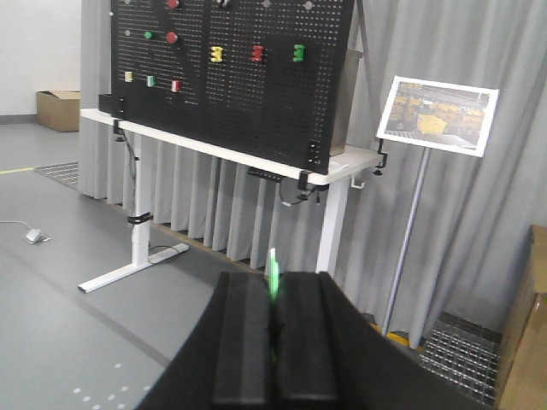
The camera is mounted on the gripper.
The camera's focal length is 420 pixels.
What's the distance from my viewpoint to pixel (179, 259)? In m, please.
about 2.37 m
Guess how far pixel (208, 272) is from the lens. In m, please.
about 2.27 m
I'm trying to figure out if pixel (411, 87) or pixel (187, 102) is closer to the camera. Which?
pixel (411, 87)
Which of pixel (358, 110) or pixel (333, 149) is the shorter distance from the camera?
pixel (333, 149)
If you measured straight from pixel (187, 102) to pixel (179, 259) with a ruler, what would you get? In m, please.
about 1.15 m
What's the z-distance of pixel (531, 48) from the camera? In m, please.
about 1.47 m
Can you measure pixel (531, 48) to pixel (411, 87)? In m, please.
about 0.54 m
